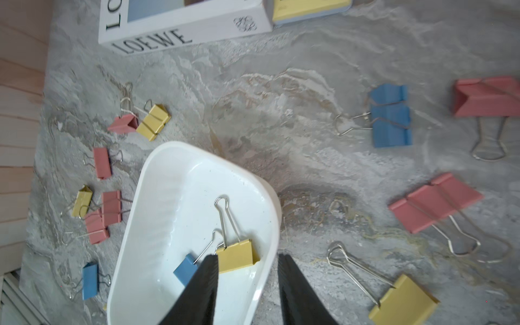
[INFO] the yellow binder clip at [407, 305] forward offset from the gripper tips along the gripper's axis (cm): 2.4
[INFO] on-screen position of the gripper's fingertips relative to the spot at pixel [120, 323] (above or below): above
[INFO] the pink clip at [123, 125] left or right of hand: left
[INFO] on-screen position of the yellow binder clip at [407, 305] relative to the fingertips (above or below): below
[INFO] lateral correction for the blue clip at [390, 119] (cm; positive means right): 12.5
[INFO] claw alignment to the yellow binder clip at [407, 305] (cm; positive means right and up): [13.1, -8.1]
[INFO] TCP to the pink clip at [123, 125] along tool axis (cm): 23.0
